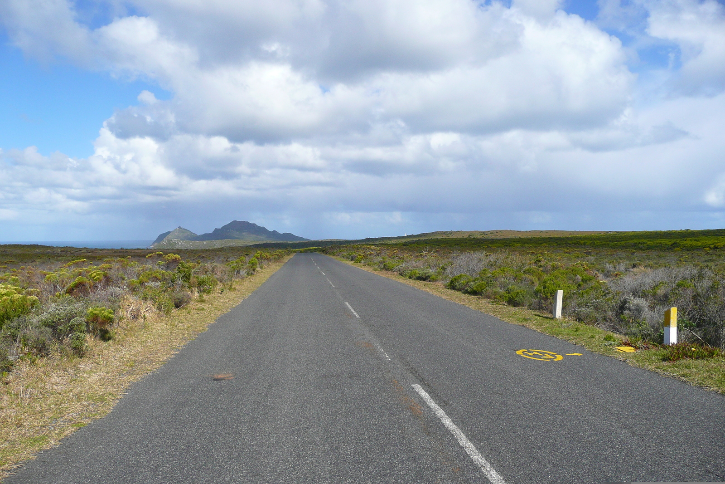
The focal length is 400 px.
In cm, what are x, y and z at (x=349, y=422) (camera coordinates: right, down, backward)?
(-14, 198, -436)

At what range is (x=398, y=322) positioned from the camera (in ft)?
34.1

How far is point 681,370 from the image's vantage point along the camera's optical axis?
6.16 metres

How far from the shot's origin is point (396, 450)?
3748mm

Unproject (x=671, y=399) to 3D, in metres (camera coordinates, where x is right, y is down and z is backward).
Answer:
(3.88, 1.97, -5.01)

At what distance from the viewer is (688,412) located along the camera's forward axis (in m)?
4.58

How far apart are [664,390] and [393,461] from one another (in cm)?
416

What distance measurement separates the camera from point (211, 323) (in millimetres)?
10711

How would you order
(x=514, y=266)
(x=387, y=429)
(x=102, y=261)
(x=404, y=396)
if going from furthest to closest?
1. (x=102, y=261)
2. (x=514, y=266)
3. (x=404, y=396)
4. (x=387, y=429)

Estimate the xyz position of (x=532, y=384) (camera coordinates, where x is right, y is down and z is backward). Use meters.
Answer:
(2.37, 1.99, -5.58)

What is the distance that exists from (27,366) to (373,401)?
5283 mm

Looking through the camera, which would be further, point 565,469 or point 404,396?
point 404,396

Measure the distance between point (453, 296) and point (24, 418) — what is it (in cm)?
1377

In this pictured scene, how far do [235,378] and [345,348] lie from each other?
2.32 meters

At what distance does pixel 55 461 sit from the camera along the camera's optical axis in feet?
12.2

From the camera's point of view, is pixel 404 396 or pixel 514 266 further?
pixel 514 266

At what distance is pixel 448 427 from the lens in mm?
4184

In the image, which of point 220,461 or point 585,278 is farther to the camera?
point 585,278

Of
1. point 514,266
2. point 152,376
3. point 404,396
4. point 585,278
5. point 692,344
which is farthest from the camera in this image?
point 514,266

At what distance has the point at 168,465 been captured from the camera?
3602mm

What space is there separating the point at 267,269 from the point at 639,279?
92.9ft

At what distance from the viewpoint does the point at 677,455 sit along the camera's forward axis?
3633 millimetres

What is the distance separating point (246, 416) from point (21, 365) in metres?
4.05
